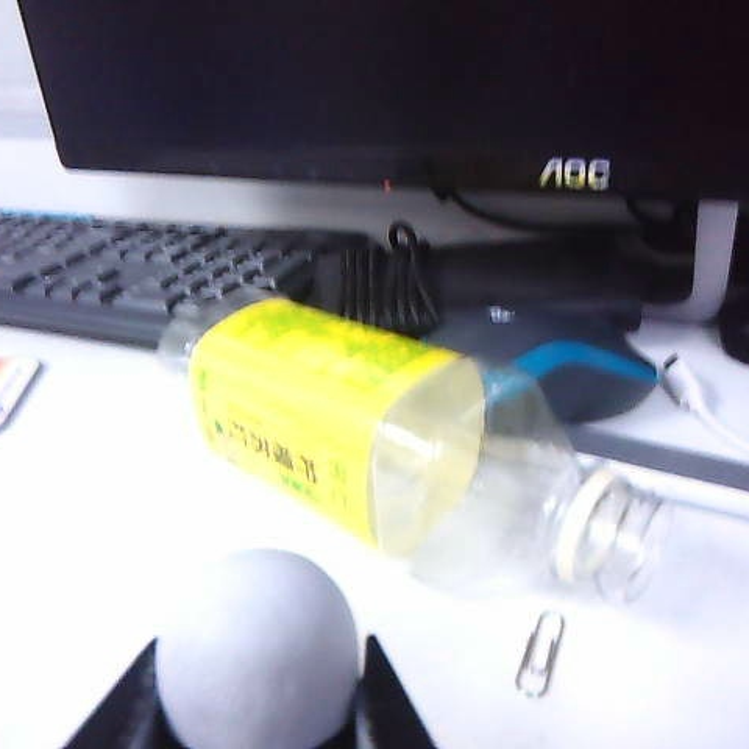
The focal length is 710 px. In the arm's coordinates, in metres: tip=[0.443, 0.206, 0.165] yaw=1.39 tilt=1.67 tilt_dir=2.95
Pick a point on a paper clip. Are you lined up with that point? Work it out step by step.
Paper clip: at (534, 674)
Spot straight below the gripper: (270, 648)
Offset right in the picture ≈ 0.053 m
Offset up in the picture ≈ 0.062 m (measured parallel to the ground, though from here the point appears below the landing spot)
Picture right, in the arm's axes = (cos(yaw), sin(yaw)) = (cos(1.39), sin(1.39)) = (0.180, 0.984)
Picture up, in the arm's axes = (-sin(yaw), cos(yaw)) = (-0.984, 0.180)
Move = offset right * picture right + offset up * picture up = 0.053 * (0.180, 0.984) + 0.062 * (-0.984, 0.180) = (-0.051, 0.063) m
Goal = tip + move = (0.443, 0.206) + (-0.051, 0.063) = (0.392, 0.269) m
Distance to move = sqrt((-0.051)^2 + 0.063^2) = 0.081 m
Lined up (within 0.02 m)? 0.081 >= 0.02, so no
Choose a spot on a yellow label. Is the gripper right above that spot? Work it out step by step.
Yellow label: at (298, 383)
Spot straight below the gripper: (270, 648)
Offset right in the picture ≈ -0.006 m (measured parallel to the ground, though from here the point appears right of the landing spot)
Offset up in the picture ≈ 0.124 m
Picture right, in the arm's axes = (cos(yaw), sin(yaw)) = (cos(1.39), sin(1.39)) = (0.180, 0.984)
Picture up, in the arm's axes = (-sin(yaw), cos(yaw)) = (-0.984, 0.180)
Move = offset right * picture right + offset up * picture up = -0.006 * (0.180, 0.984) + 0.124 * (-0.984, 0.180) = (-0.123, 0.016) m
Goal = tip + move = (0.443, 0.206) + (-0.123, 0.016) = (0.320, 0.222) m
Distance to move = sqrt((-0.123)^2 + 0.016^2) = 0.124 m
Lined up (within 0.02 m)? 0.124 >= 0.02, so no
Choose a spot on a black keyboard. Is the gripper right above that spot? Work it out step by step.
Black keyboard: at (63, 273)
Spot straight below the gripper: (270, 648)
Offset right in the picture ≈ -0.154 m
Offset up in the picture ≈ 0.312 m
Picture right, in the arm's axes = (cos(yaw), sin(yaw)) = (cos(1.39), sin(1.39)) = (0.180, 0.984)
Picture up, in the arm's axes = (-sin(yaw), cos(yaw)) = (-0.984, 0.180)
Move = offset right * picture right + offset up * picture up = -0.154 * (0.180, 0.984) + 0.312 * (-0.984, 0.180) = (-0.335, -0.095) m
Goal = tip + move = (0.443, 0.206) + (-0.335, -0.095) = (0.108, 0.111) m
Distance to move = sqrt((-0.335)^2 + (-0.095)^2) = 0.348 m
Lined up (within 0.02 m)? 0.348 >= 0.02, so no
